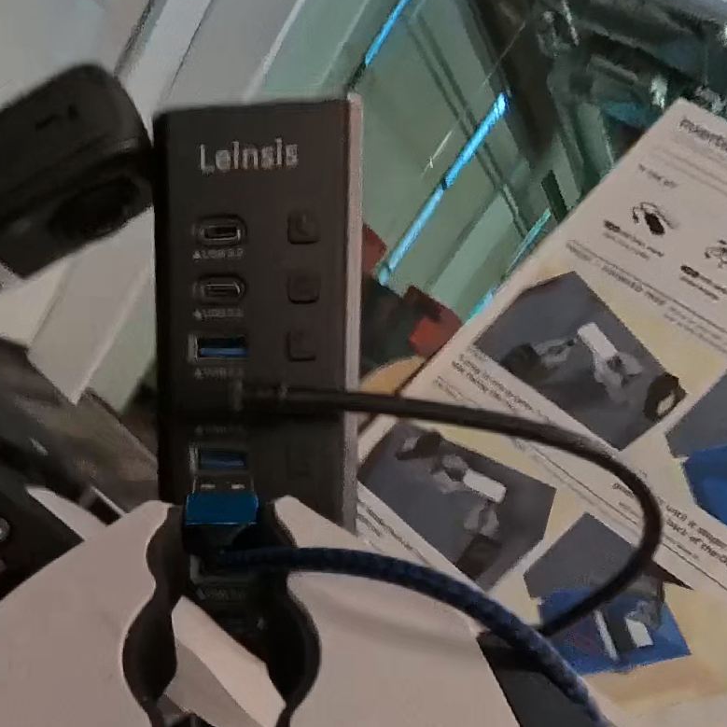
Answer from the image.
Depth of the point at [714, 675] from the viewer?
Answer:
~428 millimetres.
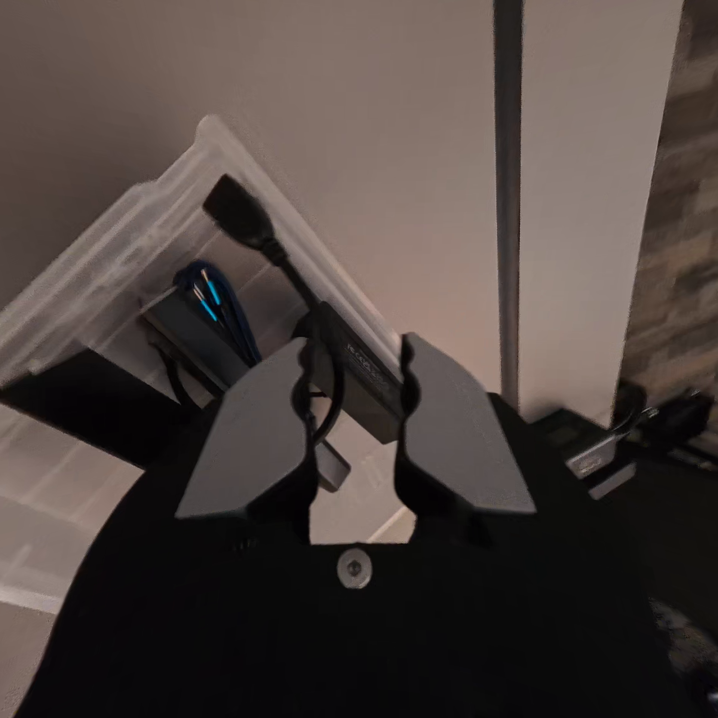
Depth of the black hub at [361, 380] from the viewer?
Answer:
~195 millimetres.
